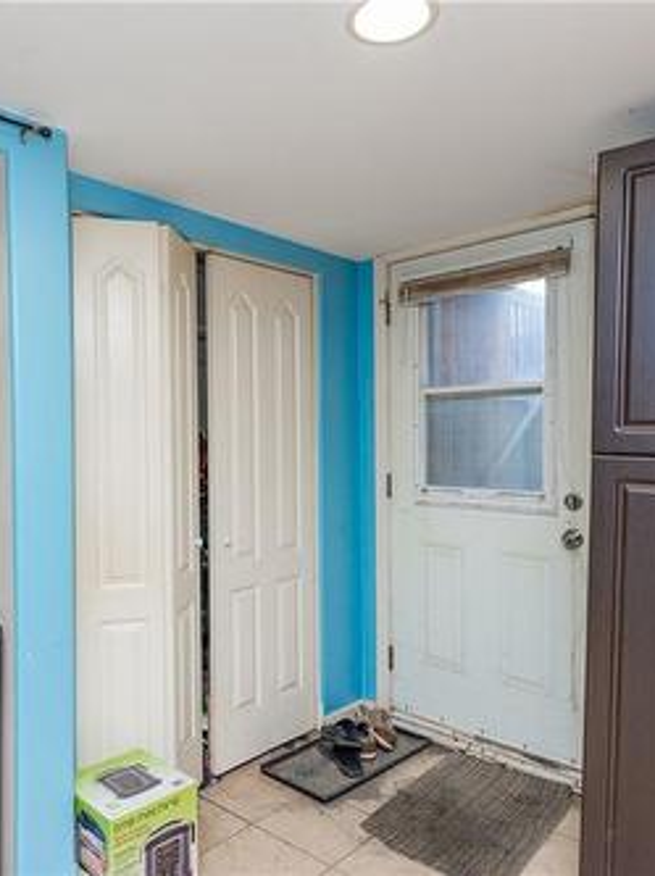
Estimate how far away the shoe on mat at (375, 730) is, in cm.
296.7
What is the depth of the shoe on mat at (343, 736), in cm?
285.9
